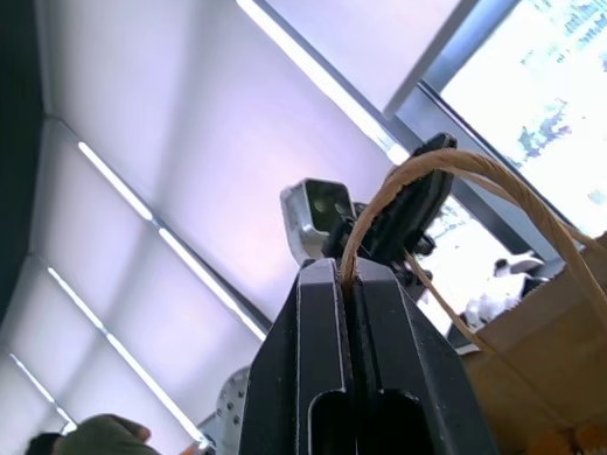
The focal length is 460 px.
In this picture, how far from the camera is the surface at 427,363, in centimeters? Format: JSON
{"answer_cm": 6.7}

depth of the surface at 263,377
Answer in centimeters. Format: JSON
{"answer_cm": 6.8}

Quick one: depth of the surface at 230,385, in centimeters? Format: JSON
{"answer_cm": 30.5}

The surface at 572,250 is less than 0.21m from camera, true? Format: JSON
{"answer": true}

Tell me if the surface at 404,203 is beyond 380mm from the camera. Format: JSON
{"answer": false}

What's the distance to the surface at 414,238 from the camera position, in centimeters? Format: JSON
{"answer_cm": 24.6}

